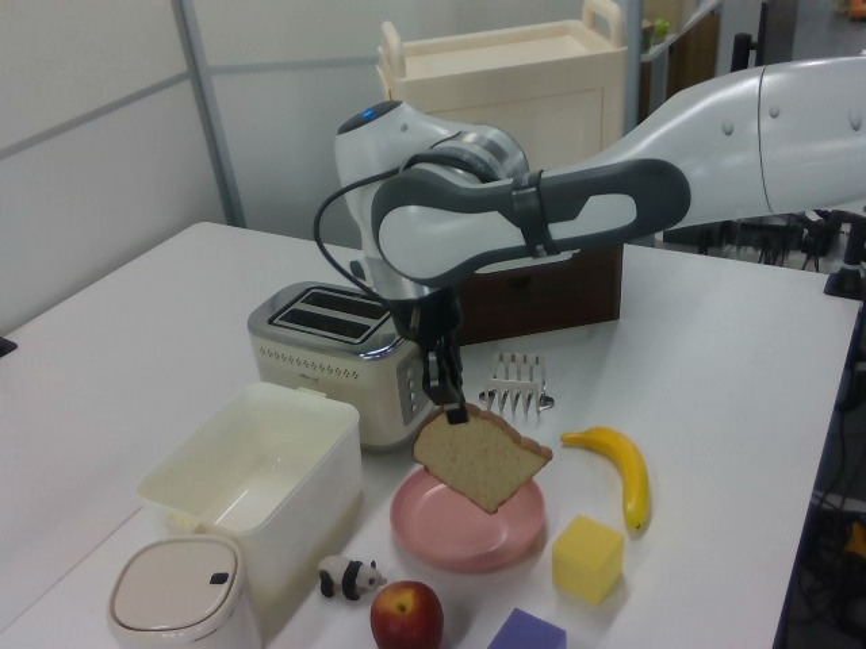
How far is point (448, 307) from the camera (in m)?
0.839
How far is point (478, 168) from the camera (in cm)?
69.5
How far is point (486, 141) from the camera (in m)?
0.727
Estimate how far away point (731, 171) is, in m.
0.590
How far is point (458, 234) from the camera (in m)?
0.650
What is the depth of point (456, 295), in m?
0.852
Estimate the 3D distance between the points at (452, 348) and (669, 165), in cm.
34.6
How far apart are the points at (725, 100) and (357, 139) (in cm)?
31.6
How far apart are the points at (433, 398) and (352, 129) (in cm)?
29.2
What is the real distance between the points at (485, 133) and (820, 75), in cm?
27.8
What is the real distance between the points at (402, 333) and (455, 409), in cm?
11.6
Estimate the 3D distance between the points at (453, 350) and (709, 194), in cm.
34.8
